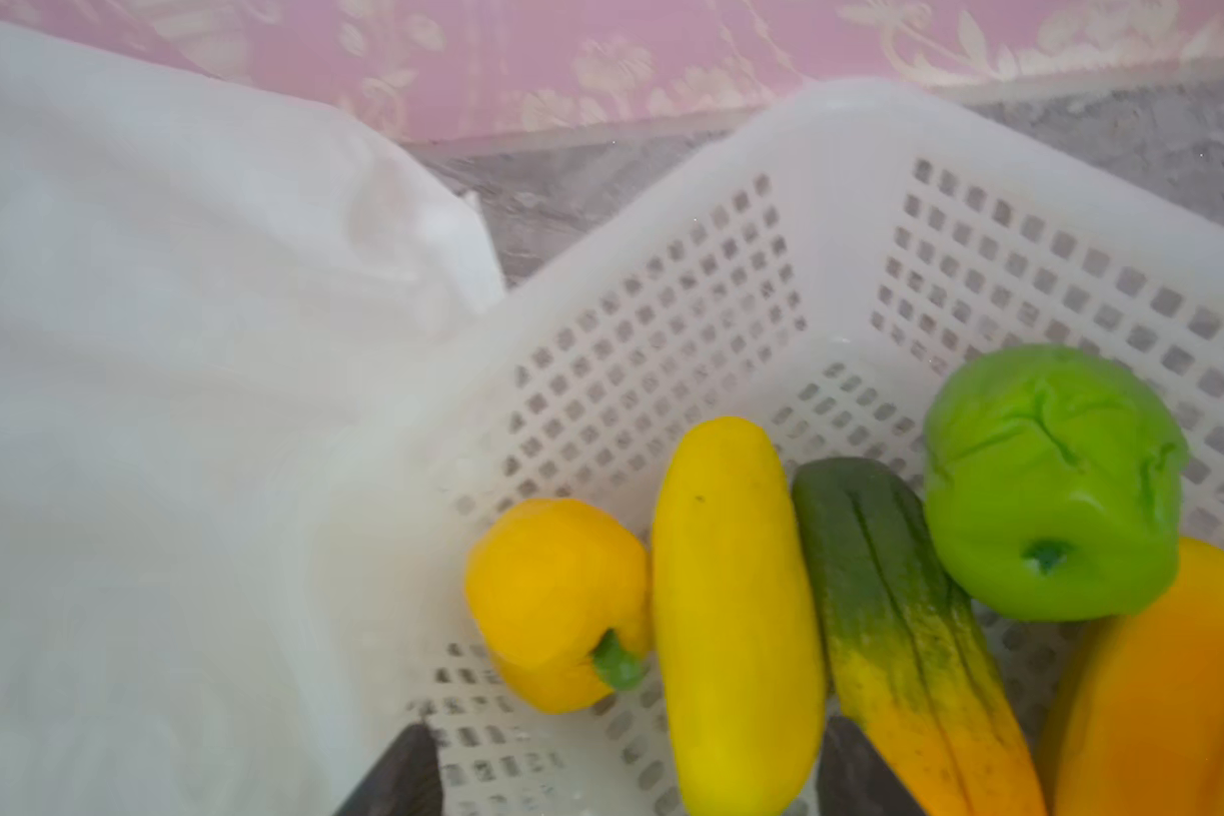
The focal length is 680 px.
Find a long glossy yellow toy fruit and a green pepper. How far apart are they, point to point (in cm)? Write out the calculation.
Long glossy yellow toy fruit: pixel (742, 664), depth ≈ 20.6 cm
Green pepper: pixel (1055, 443), depth ≈ 19.0 cm
Offset across the image ≈ 10.7 cm
Depth offset = 20.6 - 19.0 = 1.6 cm
Distance = sqrt(offset across the image^2 + depth offset^2) = sqrt(10.7^2 + 1.6^2) = 10.8 cm
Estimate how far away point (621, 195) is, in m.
0.407
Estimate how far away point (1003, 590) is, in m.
0.193
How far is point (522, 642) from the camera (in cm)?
21.9
